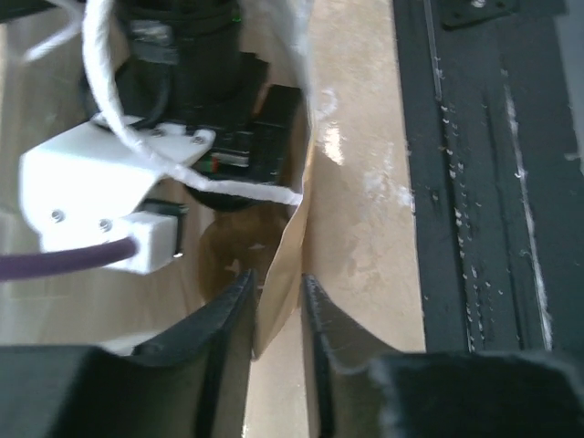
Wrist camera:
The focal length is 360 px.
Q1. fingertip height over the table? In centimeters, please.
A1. The tips are 23.8 centimetres up.

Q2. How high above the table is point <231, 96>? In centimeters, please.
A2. It's 22.3 centimetres up.

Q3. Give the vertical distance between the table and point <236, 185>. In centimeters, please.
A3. Its height is 22.2 centimetres.

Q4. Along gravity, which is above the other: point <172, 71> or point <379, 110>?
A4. It's point <172, 71>.

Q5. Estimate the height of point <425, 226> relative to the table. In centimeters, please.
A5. Its height is 0.0 centimetres.

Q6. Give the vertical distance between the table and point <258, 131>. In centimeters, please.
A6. Its height is 20.3 centimetres.

